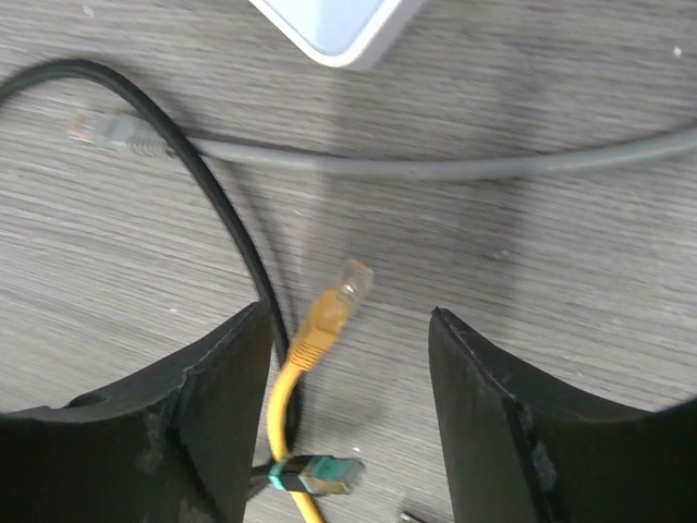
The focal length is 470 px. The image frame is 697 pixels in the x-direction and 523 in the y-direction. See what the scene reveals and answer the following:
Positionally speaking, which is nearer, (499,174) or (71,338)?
(499,174)

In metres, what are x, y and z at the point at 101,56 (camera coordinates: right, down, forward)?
(-0.094, -0.078, 0.179)

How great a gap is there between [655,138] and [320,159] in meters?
0.10

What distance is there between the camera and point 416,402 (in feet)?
0.59

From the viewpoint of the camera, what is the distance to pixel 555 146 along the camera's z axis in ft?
0.46

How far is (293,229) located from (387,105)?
0.184 feet

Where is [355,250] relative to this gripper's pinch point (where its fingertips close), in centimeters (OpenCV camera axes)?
(0.4, -2.1, 2.0)

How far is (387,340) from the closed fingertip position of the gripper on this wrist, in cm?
3.4

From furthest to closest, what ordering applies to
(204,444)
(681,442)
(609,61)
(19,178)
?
(19,178) → (609,61) → (204,444) → (681,442)

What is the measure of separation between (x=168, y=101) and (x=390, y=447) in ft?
0.53

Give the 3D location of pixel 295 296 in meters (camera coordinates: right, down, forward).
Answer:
(-0.020, 0.014, 0.184)

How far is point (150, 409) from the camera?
7.0 centimetres

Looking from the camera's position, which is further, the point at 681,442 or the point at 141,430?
the point at 141,430

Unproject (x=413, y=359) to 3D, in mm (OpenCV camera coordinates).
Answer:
(24, 36, 176)

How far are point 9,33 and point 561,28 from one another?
0.21m

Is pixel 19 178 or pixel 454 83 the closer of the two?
pixel 454 83

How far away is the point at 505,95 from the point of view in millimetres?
139

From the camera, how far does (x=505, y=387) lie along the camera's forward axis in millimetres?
83

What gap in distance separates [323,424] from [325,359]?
0.03 metres

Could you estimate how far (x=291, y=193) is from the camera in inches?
6.74

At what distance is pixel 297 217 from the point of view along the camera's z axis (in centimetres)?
17.3

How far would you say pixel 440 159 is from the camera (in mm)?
150

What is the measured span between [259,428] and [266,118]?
0.437 feet

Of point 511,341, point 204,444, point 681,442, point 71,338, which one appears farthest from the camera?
point 71,338

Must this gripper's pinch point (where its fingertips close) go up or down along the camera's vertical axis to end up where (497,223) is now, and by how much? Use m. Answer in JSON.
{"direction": "up", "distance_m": 0.029}

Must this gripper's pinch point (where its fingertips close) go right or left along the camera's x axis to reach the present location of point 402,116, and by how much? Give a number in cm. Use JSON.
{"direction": "right", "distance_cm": 1.8}

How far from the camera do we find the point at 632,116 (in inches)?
5.12
